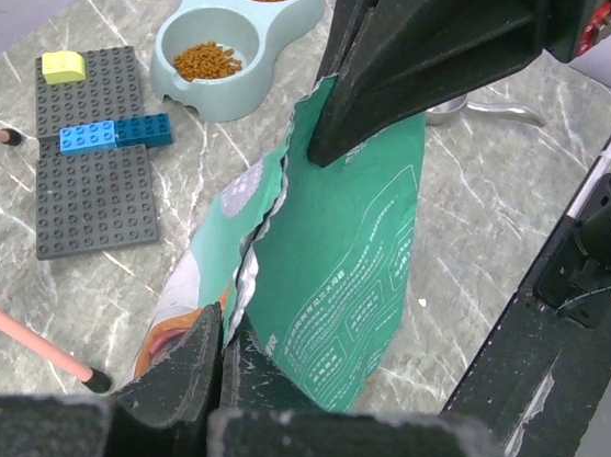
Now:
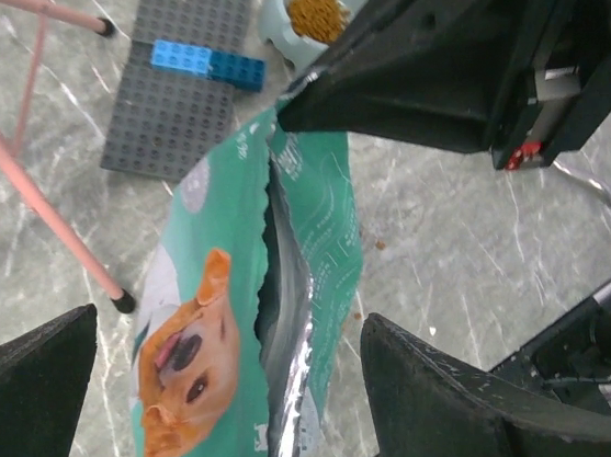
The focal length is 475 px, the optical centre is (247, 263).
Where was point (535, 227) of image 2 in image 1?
[481, 171]
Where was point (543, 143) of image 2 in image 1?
moved
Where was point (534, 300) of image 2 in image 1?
[511, 238]
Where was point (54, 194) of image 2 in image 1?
[2, 301]
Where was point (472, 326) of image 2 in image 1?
[460, 283]
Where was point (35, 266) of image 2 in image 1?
[0, 378]
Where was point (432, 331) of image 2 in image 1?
[423, 303]
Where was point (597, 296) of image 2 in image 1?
[570, 212]
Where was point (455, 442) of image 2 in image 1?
on the gripper
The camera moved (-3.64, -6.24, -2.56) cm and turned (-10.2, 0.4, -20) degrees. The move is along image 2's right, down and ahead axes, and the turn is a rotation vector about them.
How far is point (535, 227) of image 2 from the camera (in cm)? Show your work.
Match in image 1: (481, 171)
Lens distortion: small
Corrected for the turn = (481, 171) rotated by (10.2, -0.4, 20) degrees = (518, 172)
Disparity in y = 172 - 227 = -55 px
Pixels from centre = 172 - 263 = -91 px
Depth = (focal length * move down - pixels from centre * move ahead) / disparity = (475 * (-6.24) - (-91) * (-2.56)) / (-55) = (-2964 - 232.96) / (-55) = -3196.96 / (-55) = 58.1 cm
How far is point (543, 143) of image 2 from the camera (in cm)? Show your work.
Match in image 1: it moved, so can't triangulate
Estimated depth ≈ 15.2 cm
